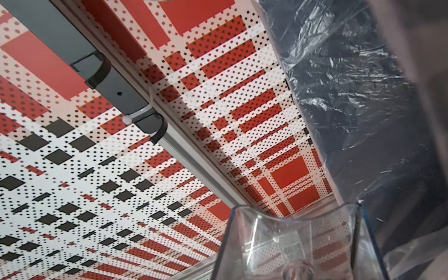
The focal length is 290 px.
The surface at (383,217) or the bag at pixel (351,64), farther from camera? bag at pixel (351,64)
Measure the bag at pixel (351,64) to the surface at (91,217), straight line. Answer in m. 0.474
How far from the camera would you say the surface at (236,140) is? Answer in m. 0.491
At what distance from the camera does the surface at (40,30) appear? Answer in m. 0.292
